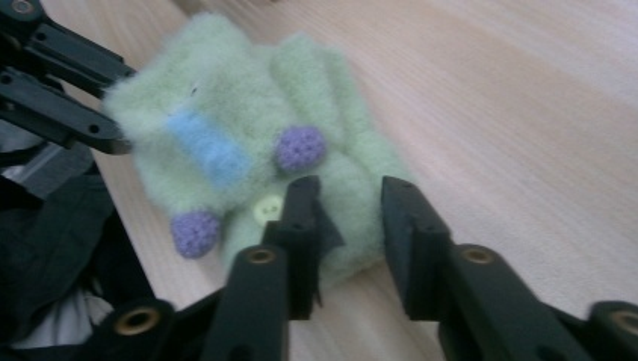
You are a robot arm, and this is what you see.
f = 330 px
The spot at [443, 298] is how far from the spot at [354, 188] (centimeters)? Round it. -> 4
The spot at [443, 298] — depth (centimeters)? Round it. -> 7
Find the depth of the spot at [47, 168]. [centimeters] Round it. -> 116
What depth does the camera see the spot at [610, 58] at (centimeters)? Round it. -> 13
